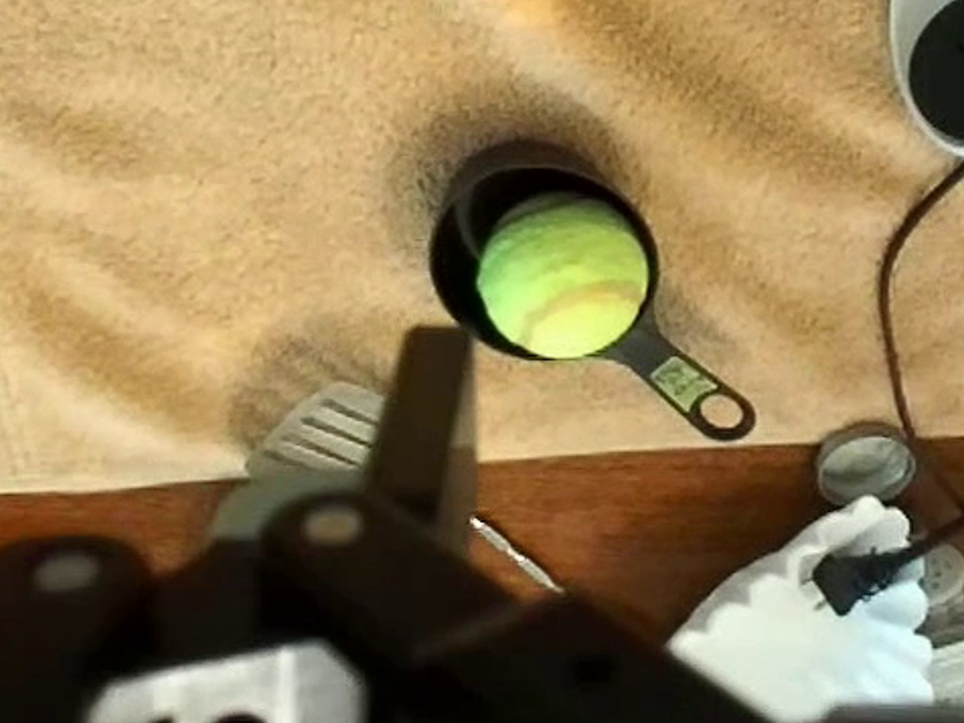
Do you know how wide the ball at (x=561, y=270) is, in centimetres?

6.3 centimetres.

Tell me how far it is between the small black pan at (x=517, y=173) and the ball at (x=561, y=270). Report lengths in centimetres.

4.6 centimetres.

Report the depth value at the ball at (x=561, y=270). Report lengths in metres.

0.538 metres.

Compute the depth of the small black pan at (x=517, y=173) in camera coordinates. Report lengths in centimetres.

56.0 centimetres.

